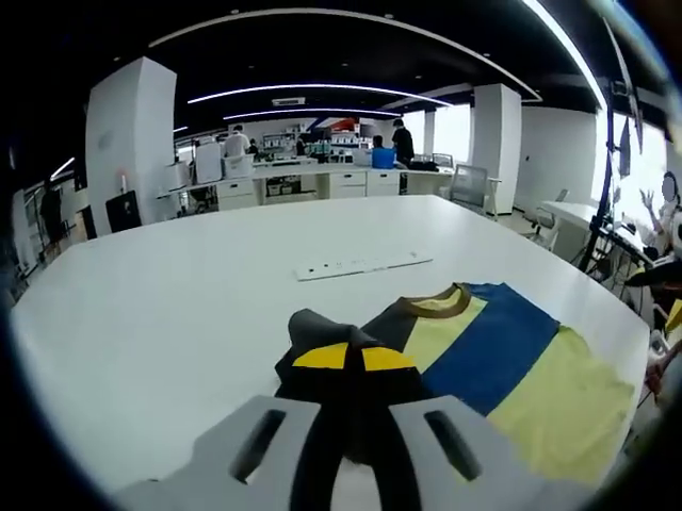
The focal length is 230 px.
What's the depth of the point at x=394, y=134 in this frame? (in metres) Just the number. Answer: 4.526
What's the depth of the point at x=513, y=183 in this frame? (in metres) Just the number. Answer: 3.558
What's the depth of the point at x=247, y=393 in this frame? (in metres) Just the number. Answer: 0.199
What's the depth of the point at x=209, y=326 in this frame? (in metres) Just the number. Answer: 0.287
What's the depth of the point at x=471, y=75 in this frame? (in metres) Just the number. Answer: 2.969
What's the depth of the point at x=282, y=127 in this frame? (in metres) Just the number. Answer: 5.864
